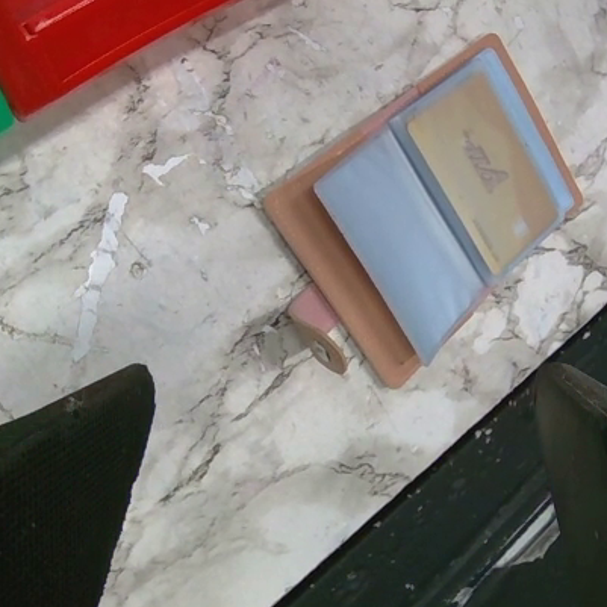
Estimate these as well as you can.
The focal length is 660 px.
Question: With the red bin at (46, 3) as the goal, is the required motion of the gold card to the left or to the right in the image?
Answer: Left

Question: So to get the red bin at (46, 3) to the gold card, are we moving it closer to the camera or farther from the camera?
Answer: Farther

